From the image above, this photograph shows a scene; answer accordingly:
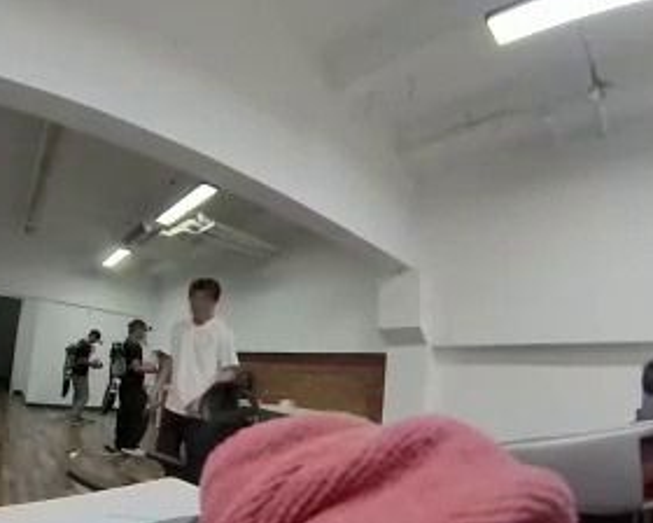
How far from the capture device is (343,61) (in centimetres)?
259.9

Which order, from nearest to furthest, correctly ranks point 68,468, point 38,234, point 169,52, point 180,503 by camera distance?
point 180,503, point 169,52, point 68,468, point 38,234

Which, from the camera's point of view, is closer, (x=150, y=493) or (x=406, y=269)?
(x=150, y=493)

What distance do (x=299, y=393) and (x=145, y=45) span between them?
11.557 feet

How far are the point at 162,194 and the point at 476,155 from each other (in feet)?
11.386

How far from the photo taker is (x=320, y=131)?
2393mm

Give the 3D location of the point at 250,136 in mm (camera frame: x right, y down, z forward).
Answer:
(-385, -688, 1886)

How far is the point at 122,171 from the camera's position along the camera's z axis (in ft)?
11.837

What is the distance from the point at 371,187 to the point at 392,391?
5.557 ft

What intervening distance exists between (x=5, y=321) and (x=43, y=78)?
501.0 centimetres

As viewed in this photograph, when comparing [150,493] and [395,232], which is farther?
[395,232]

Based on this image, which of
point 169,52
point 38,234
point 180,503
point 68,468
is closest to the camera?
point 180,503

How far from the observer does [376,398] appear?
3281mm

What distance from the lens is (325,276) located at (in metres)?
3.994

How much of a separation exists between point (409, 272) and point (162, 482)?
2637mm

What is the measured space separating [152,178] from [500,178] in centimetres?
352.3

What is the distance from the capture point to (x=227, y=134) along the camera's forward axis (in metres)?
1.760

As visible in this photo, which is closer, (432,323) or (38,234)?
(432,323)

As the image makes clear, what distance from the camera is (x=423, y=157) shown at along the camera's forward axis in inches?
128.03

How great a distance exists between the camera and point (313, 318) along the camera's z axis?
394.0 cm

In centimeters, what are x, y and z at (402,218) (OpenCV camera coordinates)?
(63.2, -36.3, 307.2)

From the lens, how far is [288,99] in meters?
2.203

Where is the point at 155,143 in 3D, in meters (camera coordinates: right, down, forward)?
(-0.757, -0.579, 1.497)
